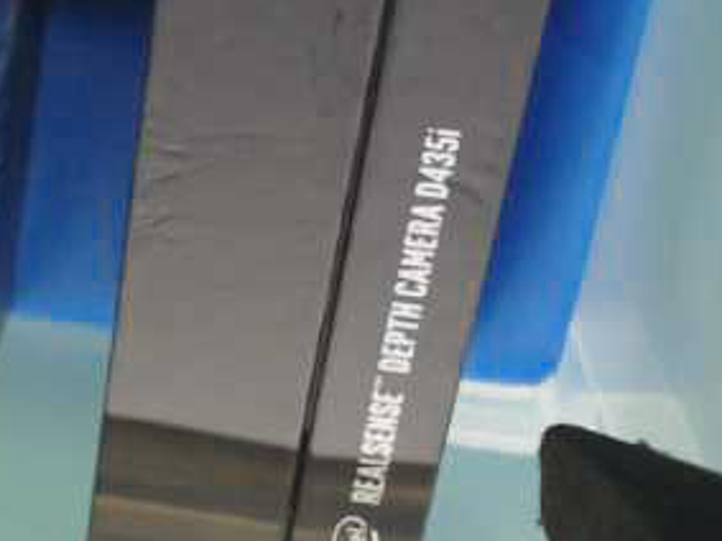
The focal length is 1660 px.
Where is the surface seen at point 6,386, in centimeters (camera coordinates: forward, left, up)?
(32.0, 6.9, -2.3)

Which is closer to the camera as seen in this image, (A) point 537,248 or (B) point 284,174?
(B) point 284,174

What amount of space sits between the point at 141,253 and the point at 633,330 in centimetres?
10.8

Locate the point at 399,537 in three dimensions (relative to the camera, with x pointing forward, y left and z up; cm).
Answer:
(25.6, -0.6, -4.1)

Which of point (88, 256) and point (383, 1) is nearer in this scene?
point (383, 1)

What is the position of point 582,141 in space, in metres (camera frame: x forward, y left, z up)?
(0.322, -0.042, 0.024)

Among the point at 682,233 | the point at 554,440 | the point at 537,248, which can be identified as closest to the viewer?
the point at 554,440

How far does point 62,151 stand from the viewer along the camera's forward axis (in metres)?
0.33

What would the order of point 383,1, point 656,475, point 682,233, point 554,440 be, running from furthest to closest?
point 682,233 → point 383,1 → point 554,440 → point 656,475

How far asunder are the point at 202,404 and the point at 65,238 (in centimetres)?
9.7

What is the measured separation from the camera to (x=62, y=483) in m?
0.30

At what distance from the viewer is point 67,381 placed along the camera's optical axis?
0.32 metres

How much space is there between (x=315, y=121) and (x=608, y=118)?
0.346 ft

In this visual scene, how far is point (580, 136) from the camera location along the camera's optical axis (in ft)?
1.05

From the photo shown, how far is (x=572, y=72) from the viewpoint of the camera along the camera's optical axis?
1.034 feet

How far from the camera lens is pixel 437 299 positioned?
9.41 inches

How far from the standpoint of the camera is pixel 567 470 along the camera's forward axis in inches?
5.89

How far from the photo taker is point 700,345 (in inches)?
10.64

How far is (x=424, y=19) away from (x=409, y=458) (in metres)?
0.07

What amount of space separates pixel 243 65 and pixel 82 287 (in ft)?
0.40

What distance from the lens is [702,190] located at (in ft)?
0.91

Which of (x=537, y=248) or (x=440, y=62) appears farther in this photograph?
(x=537, y=248)

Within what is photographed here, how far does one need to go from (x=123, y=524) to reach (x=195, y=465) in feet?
0.05
